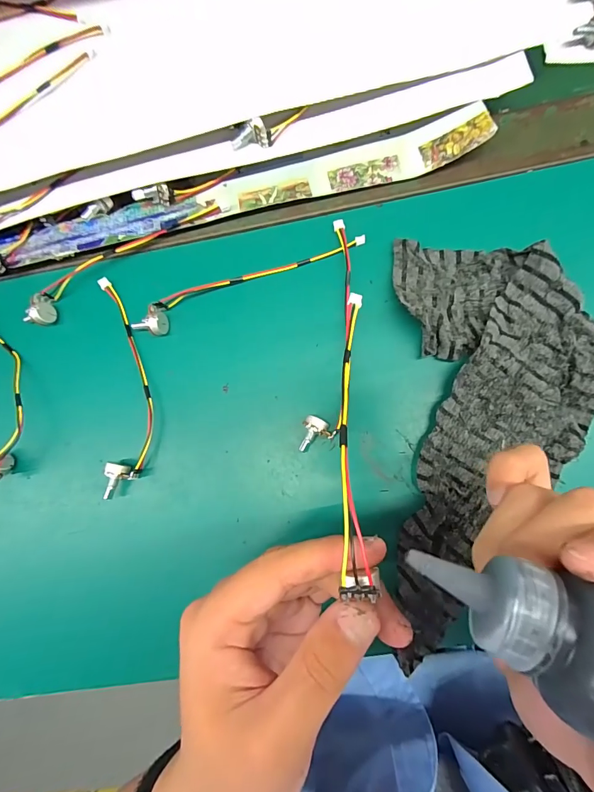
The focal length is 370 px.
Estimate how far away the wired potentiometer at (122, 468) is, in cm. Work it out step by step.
Endpoints: (105, 276), (112, 497)
True span: about 15.8 cm
Span in the image = sqrt((112 - 105)^2 + (497 - 276)^2) = 221 px
Distance from the camera = focal length * true span / span in the image = 370 * 15.8 / 221 = 26.5 cm
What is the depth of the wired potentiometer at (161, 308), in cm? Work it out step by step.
Endpoints: (149, 334), (366, 236)
True span: about 17.1 cm
Span in the image = sqrt((366 - 149)^2 + (334 - 236)^2) = 238 px
Distance from the camera = focal length * true span / span in the image = 370 * 17.1 / 238 = 26.6 cm
